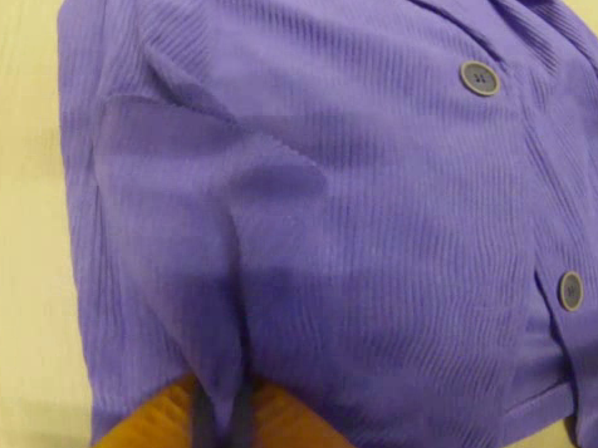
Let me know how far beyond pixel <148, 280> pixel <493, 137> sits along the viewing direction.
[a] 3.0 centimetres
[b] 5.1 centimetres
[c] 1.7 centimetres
b
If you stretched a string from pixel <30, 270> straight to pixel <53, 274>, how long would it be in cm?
1.1 centimetres.
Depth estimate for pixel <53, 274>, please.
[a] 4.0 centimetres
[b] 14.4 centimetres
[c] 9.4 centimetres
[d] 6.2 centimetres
b
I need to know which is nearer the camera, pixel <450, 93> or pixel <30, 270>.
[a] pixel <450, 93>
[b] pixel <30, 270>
b
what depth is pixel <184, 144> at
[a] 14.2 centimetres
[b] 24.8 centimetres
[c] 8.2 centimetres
a
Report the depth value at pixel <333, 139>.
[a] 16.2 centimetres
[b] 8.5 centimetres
a
